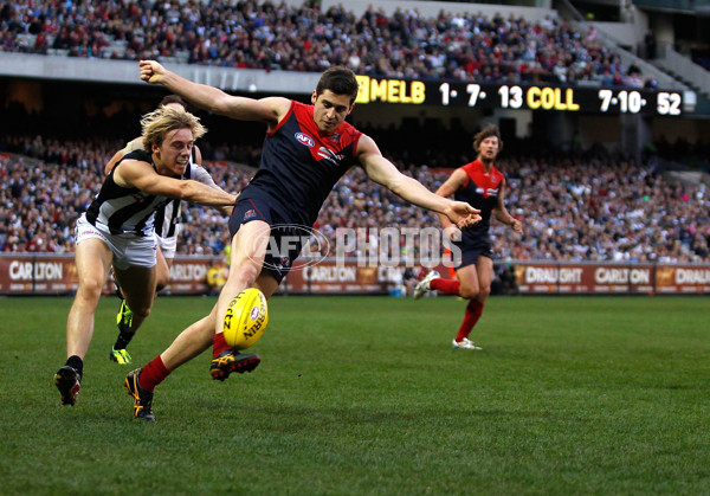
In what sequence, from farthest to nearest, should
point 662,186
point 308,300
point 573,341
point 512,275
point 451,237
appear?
point 662,186
point 512,275
point 308,300
point 573,341
point 451,237

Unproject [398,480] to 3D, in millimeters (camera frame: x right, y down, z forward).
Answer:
(202, 1086, 4562)

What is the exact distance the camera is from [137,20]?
117ft

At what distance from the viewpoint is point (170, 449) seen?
5.24m

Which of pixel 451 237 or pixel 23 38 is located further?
pixel 23 38

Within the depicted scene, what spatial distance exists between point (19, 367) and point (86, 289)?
8.63ft

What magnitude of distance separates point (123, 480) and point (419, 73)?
35173 millimetres

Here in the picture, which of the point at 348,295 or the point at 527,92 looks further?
the point at 527,92

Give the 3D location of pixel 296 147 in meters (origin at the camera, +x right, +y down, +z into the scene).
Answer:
(-0.40, -0.68, 6.58)

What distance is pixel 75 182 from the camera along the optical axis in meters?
31.6

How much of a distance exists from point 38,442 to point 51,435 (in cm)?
25

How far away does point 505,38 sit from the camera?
42.5 metres

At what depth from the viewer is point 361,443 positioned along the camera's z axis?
5.54 metres

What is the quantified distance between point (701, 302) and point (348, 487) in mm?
26467

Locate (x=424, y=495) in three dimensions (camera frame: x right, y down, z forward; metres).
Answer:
(0.30, 1.09, 4.28)

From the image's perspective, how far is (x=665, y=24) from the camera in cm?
4956

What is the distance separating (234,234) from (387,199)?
1203 inches

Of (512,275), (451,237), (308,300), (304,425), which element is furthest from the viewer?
(512,275)

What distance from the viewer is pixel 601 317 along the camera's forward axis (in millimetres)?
20297

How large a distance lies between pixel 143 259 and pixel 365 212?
90.5ft

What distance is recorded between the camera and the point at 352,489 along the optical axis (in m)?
4.36

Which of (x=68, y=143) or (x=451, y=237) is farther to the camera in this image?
(x=68, y=143)

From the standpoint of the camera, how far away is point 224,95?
6.19 metres
